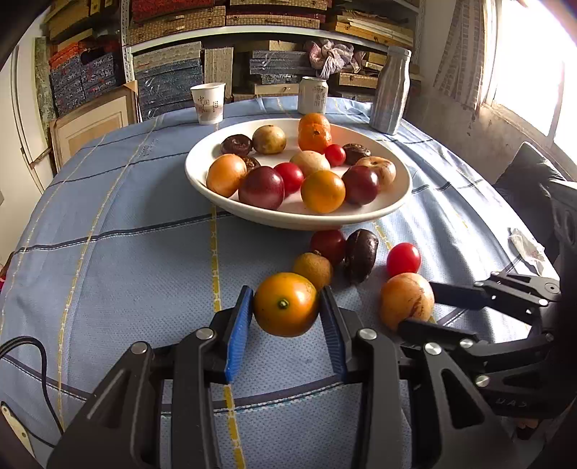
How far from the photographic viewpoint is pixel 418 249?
196 mm

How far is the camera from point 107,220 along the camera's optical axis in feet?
0.66

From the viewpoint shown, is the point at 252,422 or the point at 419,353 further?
the point at 252,422

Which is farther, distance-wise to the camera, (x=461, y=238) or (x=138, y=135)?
(x=138, y=135)

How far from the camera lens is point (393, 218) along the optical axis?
0.22m

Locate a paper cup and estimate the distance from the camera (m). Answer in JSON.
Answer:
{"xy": [208, 103], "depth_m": 0.362}

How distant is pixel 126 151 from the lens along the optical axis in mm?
324

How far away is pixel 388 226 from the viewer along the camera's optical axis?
0.704 feet

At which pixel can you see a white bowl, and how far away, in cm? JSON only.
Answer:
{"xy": [299, 220], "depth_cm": 15.1}

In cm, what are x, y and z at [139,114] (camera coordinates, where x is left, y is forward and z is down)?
(82.6, 91.3, -70.1)

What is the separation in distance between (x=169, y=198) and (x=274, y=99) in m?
0.43

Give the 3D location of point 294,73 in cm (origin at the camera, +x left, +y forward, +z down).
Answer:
(-5.5, 105.7, -98.1)

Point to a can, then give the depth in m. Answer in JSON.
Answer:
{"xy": [313, 95], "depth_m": 0.407}

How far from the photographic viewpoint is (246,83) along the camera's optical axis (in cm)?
112.2

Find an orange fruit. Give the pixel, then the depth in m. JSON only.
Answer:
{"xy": [285, 305], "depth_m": 0.103}

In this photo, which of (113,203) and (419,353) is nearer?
(419,353)

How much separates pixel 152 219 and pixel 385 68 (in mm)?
504

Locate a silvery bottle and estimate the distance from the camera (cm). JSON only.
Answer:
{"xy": [390, 90], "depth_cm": 35.6}

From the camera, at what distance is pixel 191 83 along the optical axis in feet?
3.11

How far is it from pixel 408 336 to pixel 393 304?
0.079ft

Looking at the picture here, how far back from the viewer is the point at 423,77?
1074 millimetres

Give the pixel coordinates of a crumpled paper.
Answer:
(525,245)

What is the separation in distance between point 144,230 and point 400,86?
51.6cm
